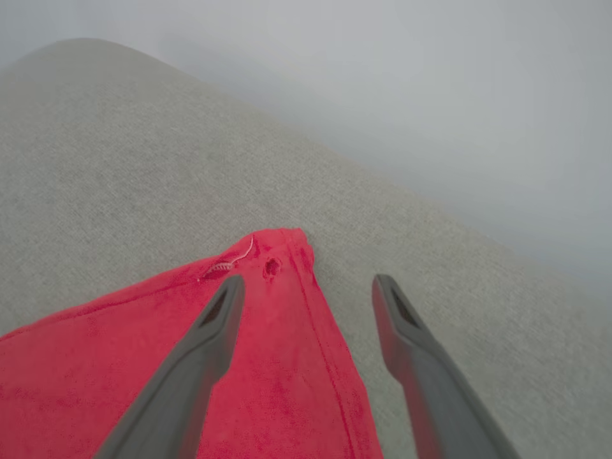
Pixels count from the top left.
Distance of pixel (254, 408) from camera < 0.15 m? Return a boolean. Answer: false
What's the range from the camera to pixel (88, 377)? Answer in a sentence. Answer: The depth is 0.203 m.
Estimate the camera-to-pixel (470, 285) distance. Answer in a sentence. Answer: I'd estimate 0.248 m.
